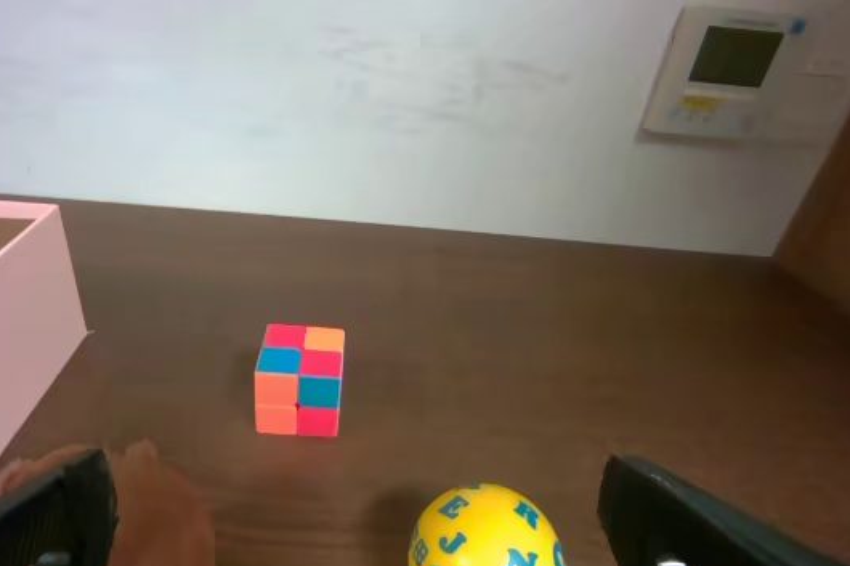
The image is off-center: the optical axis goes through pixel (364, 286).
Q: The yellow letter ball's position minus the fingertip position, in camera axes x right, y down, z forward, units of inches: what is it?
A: (1.9, 2.5, 4.4)
